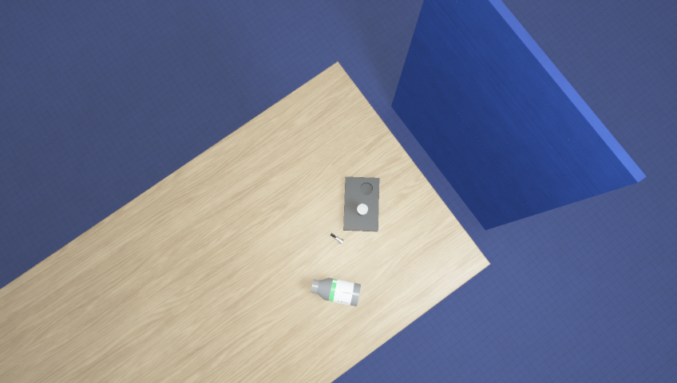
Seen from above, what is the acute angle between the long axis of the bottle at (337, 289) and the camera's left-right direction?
roughly 11 deg
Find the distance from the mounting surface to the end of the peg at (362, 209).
roughly 36 mm
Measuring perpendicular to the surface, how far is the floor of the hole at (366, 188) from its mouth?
roughly 9 mm
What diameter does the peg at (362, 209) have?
roughly 23 mm
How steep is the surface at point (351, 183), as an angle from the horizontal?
roughly 0 deg
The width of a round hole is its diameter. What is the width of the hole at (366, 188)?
roughly 29 mm
